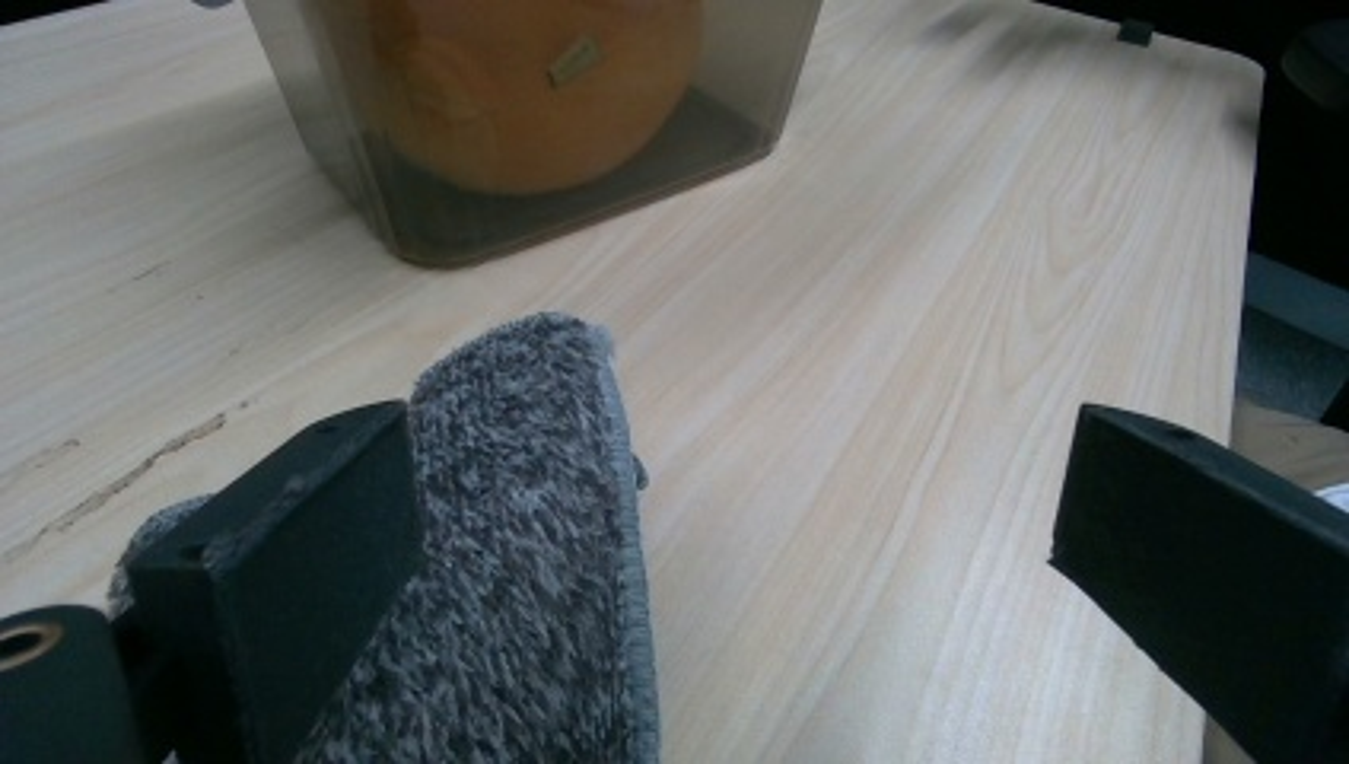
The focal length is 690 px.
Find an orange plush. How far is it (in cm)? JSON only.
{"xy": [517, 90], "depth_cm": 22.6}
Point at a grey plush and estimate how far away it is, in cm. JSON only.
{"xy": [504, 673], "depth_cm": 11.5}
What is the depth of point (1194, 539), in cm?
6.9
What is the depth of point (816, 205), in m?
0.308
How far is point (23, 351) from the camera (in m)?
0.217
